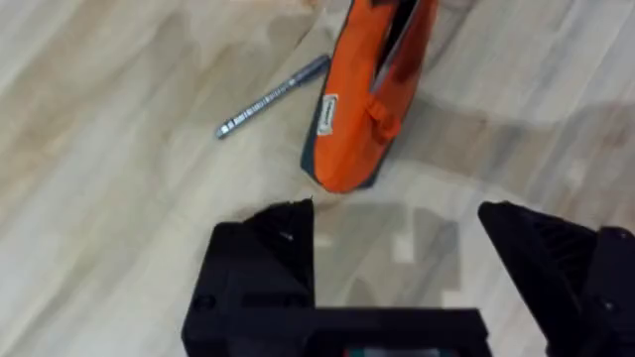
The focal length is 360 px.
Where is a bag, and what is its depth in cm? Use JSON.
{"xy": [372, 99], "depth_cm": 27.7}
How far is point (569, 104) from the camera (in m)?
0.38
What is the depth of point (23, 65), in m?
0.38
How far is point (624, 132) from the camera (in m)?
0.37
